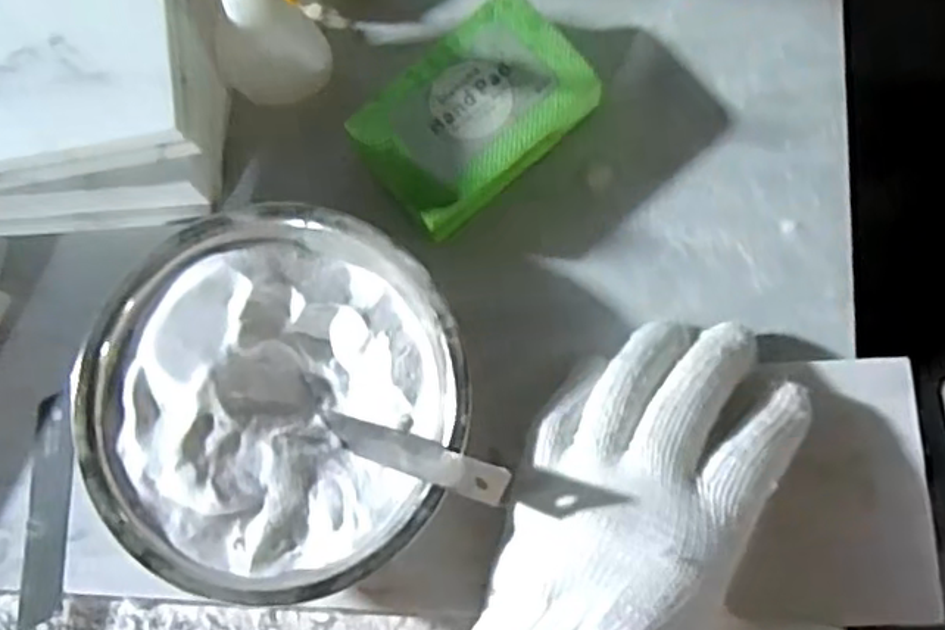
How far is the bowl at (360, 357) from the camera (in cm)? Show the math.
Edges: (68, 402), (470, 402)
Real size ≈ 16.4 cm
Apparent size = 470 - 68 = 402 px
Focal length ≈ 860 px
Depth = focal length * real size / apparent size = 860 * 16.4 / 402 = 35.1 cm
